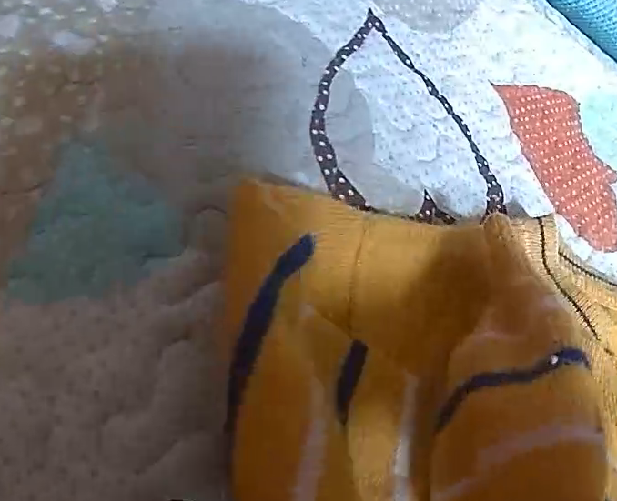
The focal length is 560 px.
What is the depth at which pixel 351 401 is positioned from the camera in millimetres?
126

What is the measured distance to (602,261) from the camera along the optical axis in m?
0.270

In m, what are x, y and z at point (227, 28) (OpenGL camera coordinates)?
(-0.036, 0.090, -0.214)

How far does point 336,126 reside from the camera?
0.723 ft

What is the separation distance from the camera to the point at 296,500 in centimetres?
10.2

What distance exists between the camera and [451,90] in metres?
0.273

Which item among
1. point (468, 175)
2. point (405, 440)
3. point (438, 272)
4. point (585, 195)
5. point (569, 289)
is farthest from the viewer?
point (585, 195)

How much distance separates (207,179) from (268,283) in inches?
2.30

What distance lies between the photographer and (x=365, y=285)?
0.147 metres

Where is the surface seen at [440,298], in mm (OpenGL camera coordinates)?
(36, -13, -151)

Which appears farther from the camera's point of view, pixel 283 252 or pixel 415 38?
pixel 415 38

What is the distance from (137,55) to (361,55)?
108 millimetres

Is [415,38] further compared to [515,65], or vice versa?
[515,65]

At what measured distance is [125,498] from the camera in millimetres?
120

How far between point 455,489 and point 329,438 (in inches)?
1.23

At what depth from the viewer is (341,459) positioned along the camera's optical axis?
0.108m

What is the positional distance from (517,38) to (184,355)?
289 millimetres

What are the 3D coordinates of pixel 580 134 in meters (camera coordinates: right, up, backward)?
(0.163, 0.078, -0.315)

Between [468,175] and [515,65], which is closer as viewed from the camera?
[468,175]

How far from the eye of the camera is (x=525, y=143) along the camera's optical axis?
0.286 m

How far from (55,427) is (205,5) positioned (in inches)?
6.65

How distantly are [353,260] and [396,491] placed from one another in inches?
2.40

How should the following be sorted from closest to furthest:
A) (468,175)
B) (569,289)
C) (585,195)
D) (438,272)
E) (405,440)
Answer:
(405,440)
(438,272)
(569,289)
(468,175)
(585,195)
